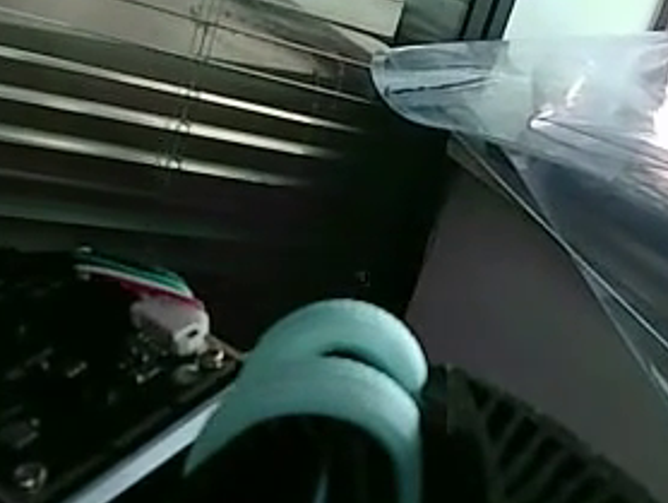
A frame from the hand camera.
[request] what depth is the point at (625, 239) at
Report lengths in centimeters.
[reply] 53.8 cm
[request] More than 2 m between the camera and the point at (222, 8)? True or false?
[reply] False
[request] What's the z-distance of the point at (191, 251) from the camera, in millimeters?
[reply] 718 mm
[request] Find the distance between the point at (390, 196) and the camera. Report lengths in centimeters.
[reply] 75.6 cm
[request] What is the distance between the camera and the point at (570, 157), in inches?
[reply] 22.0 in
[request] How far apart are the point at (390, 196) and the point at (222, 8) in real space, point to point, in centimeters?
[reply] 18.1 cm
